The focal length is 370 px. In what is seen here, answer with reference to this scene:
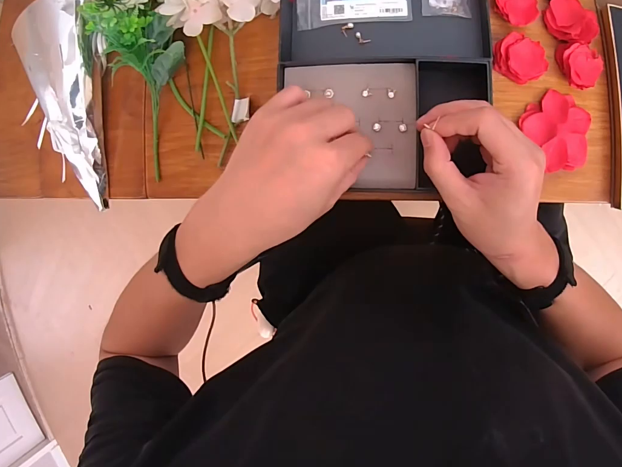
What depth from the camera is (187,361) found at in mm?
421

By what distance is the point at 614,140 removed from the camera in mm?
282

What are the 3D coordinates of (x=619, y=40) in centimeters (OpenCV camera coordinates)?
(31.5, -19.5, 24.6)

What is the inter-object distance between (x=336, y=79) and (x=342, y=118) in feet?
0.228

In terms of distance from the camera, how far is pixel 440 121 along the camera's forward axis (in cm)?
25.1

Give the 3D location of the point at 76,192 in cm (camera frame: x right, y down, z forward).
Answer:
(-35.4, -5.4, 47.9)

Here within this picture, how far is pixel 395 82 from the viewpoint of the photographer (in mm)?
313

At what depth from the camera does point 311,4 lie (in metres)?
0.338

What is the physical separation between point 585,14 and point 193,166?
464mm

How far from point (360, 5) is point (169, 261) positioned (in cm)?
30.6

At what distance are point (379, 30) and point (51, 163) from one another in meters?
0.507

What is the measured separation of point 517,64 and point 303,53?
21.9 centimetres

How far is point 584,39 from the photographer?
0.263 metres

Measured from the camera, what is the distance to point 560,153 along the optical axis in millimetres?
299

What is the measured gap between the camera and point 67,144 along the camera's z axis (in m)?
0.405

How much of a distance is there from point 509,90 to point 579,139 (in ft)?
0.293

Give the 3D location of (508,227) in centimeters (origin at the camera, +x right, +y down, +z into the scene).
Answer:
(14.7, -0.3, 25.2)

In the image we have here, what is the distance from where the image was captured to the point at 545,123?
299 mm
